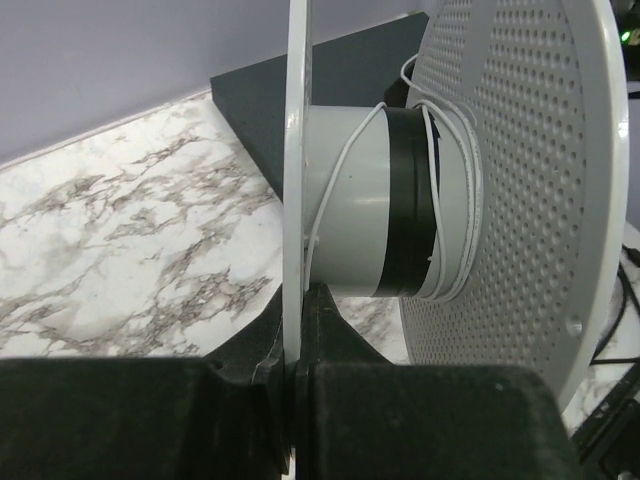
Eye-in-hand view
Q1. Distance from camera: which is greater, point (468, 192) or point (47, 93)? Return JSON.
A1. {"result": "point (47, 93)"}

Q2. Please give distance of point (379, 341) from point (468, 192). In cm, please. Return JSON.
A2. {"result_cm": 39.3}

Q3. Could you estimate how far point (94, 394) is from the camera (cm)? Return JSON.
A3. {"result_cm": 3.2}

